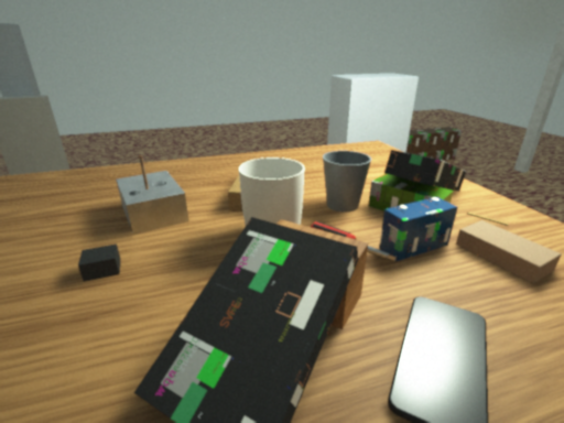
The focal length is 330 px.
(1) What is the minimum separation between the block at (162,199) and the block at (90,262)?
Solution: 7cm
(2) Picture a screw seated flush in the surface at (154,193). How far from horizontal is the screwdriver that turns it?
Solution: 88 degrees
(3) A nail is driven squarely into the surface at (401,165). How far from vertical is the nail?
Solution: 69 degrees
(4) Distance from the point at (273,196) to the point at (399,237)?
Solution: 18cm
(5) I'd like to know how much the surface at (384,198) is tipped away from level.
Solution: 90 degrees
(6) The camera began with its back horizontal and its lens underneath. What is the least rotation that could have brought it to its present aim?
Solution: 63 degrees
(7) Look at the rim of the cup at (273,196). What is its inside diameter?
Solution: 9cm
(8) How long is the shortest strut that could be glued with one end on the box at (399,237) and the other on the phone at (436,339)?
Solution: 8cm
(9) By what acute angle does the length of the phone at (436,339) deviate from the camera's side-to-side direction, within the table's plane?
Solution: 62 degrees
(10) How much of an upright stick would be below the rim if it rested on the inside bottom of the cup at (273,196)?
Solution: 11cm
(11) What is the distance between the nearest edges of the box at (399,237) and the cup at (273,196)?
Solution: 12cm
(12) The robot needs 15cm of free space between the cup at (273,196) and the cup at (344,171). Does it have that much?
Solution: nope
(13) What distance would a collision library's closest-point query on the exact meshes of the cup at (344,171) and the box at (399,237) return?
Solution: 11cm
